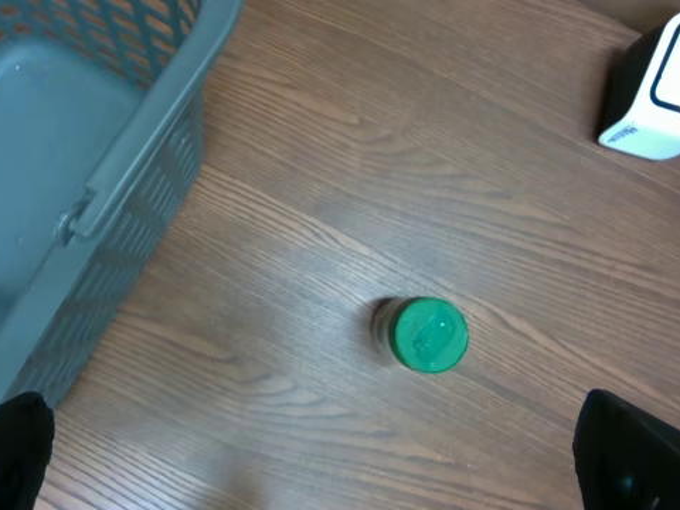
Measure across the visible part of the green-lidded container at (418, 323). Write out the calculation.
Real size ≈ 6.3 cm
Edge pixels: (420, 298), (420, 371)
Size in pixels = 371 - 298 = 73 px
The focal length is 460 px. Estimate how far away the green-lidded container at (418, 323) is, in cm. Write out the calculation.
Depth = focal length * real size / size in pixels = 460 * 6.3 / 73 = 39.7 cm
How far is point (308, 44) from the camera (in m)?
0.503
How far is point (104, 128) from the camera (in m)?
0.472
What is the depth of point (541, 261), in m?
0.499
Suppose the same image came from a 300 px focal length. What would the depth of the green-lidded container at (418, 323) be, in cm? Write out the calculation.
Depth = focal length * real size / size in pixels = 300 * 6.3 / 73 = 25.9 cm
